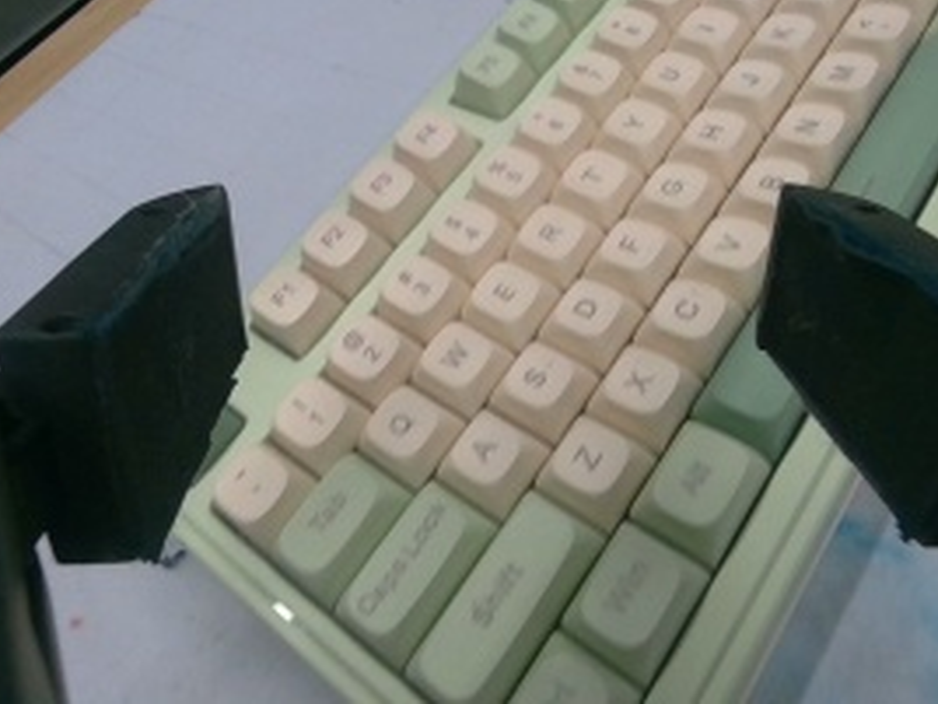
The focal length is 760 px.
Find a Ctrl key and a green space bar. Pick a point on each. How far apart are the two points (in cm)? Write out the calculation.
Ctrl key: pixel (264, 485), depth: about 15.9 cm
Green space bar: pixel (747, 404), depth: about 14.3 cm
Difference in the image plane: about 9.7 cm
Depth difference = 15.9 - 14.3 = 1.6 cm
Straight-line distance = sqrt(difference in the image plane^2 + depth difference^2) = sqrt(9.7^2 + 1.6^2) = 9.8 cm
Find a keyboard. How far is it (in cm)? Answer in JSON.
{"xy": [516, 502], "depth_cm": 14.9}
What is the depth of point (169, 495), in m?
0.083
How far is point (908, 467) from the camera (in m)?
0.080
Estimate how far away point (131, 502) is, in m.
0.076
